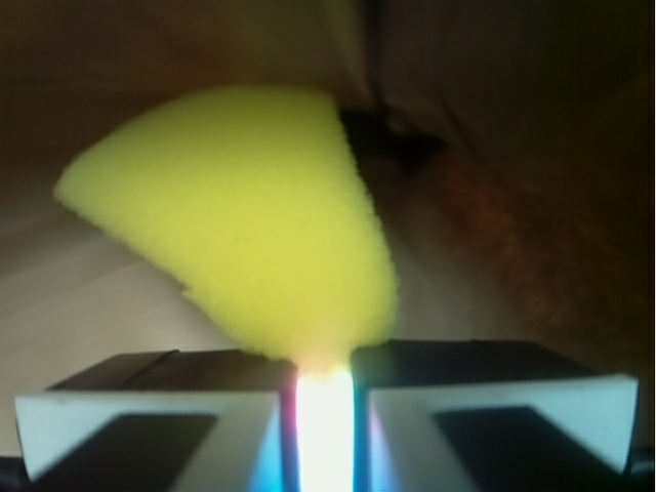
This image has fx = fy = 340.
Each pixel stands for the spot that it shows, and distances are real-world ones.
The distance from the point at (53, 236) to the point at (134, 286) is 1 inch.
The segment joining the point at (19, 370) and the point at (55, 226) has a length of 2 inches.
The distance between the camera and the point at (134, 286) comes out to 4 inches.
